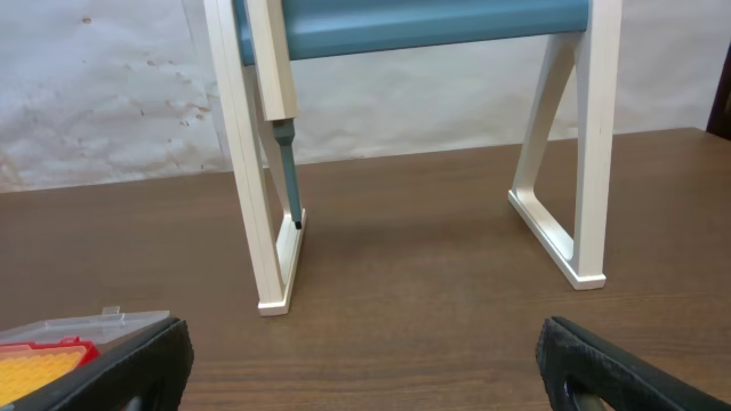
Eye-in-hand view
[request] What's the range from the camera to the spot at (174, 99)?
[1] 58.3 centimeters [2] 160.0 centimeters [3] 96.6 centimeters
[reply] [1]
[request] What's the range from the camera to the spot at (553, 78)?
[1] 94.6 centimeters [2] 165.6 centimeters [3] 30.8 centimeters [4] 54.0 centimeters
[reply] [3]
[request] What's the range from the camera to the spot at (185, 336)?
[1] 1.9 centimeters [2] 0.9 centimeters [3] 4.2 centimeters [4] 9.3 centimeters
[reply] [4]
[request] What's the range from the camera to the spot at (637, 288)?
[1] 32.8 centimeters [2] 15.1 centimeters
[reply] [1]
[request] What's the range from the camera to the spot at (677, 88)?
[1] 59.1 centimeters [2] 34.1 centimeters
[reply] [1]
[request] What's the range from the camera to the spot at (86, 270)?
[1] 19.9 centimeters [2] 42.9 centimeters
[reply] [2]
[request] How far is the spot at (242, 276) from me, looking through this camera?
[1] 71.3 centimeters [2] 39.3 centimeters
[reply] [2]
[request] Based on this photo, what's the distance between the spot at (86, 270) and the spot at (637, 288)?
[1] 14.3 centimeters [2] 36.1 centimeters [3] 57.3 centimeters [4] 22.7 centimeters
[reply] [3]
